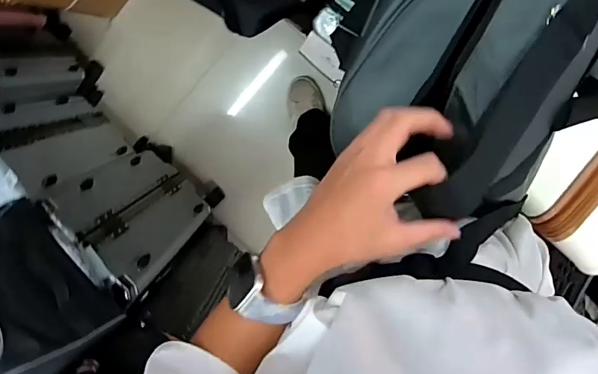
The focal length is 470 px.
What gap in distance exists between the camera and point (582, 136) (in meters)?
0.60

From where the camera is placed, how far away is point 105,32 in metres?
1.31

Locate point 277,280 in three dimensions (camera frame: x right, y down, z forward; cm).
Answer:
(-1.7, 7.3, 36.0)

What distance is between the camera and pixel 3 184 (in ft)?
2.58

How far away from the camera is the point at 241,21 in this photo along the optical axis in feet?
2.00

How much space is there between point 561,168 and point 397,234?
43.9 centimetres

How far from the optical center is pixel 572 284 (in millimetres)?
913

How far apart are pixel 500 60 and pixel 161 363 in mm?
384

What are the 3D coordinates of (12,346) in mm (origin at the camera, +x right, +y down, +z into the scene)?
(-403, 231, 534)

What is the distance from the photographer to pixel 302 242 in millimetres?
357

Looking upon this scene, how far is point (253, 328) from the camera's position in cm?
38.3

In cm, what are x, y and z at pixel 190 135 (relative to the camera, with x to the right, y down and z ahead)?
(-33.1, -15.1, 139.5)

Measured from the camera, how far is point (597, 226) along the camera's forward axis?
607 millimetres

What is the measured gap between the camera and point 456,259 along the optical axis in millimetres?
390
